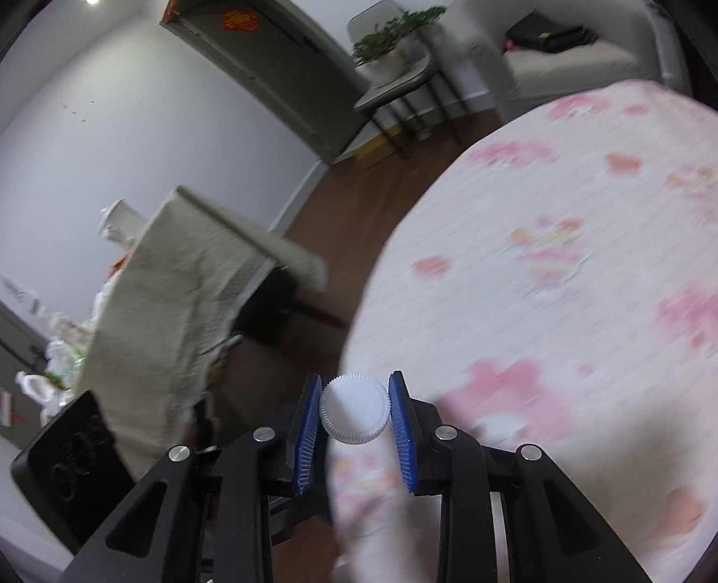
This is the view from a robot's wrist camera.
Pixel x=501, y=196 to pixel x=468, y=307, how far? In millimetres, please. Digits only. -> 95
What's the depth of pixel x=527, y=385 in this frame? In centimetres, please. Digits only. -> 11.4
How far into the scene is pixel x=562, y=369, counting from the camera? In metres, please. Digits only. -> 0.106
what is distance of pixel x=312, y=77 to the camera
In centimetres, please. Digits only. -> 199.8
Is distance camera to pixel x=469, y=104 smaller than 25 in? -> No
